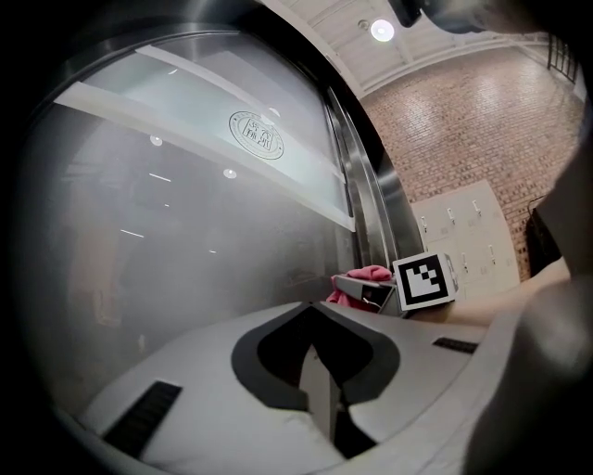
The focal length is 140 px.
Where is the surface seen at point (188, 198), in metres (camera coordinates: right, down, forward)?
(-0.132, -0.042, 0.134)

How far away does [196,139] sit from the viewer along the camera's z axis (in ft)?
0.485

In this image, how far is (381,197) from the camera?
1.917 feet

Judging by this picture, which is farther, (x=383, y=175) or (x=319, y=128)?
(x=383, y=175)

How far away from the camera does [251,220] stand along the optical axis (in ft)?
0.628

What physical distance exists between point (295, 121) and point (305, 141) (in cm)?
8.5

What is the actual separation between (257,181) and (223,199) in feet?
0.228

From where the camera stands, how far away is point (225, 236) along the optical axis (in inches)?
6.28

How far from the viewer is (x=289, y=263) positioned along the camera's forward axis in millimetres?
223

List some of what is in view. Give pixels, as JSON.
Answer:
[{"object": "brick wall", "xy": [463, 121]}]

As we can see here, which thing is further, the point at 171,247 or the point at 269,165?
the point at 269,165

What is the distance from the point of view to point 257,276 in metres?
0.177

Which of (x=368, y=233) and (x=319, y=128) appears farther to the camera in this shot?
(x=319, y=128)

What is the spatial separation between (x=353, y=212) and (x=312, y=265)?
27.5 cm

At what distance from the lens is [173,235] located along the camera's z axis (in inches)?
4.58

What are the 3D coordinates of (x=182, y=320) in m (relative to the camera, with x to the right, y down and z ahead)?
(-0.119, 0.085, 0.102)

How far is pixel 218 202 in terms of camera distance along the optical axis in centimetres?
16.1

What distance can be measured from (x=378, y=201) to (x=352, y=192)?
23.5 centimetres
